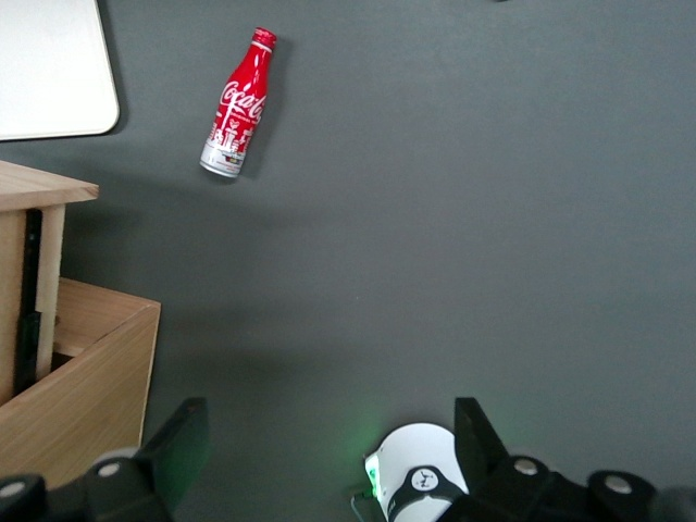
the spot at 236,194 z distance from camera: 600 millimetres
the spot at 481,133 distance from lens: 577 millimetres
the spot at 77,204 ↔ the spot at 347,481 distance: 628 millimetres
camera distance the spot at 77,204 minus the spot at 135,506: 524 millimetres
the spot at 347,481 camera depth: 739 millimetres
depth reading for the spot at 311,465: 731 millimetres
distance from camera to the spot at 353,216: 609 millimetres
